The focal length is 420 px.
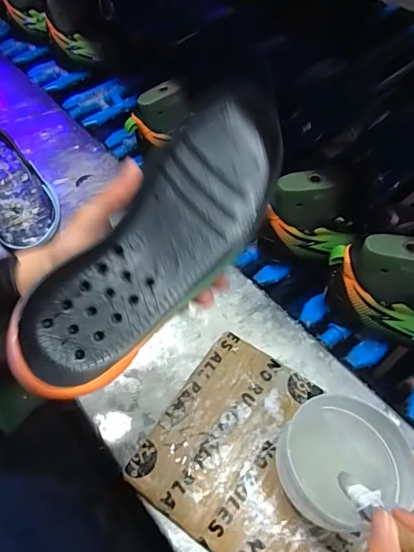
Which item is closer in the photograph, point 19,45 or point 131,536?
point 131,536

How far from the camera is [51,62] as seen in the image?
0.79 metres

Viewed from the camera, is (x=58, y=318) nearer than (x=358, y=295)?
Yes

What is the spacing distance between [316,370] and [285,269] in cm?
15.0

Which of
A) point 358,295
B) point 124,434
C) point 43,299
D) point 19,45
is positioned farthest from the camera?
point 19,45

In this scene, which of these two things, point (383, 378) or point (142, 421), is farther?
point (383, 378)

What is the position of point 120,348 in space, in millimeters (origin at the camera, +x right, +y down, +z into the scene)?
(-56, 46, 268)

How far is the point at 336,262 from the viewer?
1.532 ft

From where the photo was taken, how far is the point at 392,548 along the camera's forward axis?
0.26m

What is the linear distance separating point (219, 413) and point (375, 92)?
0.66 m

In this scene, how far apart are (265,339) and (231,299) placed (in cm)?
5.9

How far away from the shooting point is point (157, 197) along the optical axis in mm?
289

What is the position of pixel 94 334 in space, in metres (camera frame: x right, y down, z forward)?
(-0.074, 0.037, 0.268)

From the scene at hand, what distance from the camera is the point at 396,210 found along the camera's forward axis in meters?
0.57

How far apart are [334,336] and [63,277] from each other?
361 millimetres

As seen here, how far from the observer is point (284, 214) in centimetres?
49.6

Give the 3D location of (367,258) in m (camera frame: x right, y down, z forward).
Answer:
(0.155, -0.020, 0.440)

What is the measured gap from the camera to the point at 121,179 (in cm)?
27.9

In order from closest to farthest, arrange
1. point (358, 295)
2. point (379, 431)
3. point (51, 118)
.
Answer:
point (379, 431)
point (358, 295)
point (51, 118)

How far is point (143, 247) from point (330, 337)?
1.029 feet

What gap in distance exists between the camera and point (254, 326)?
1.588 ft

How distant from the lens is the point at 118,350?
0.27 meters

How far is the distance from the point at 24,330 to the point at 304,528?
0.962 feet
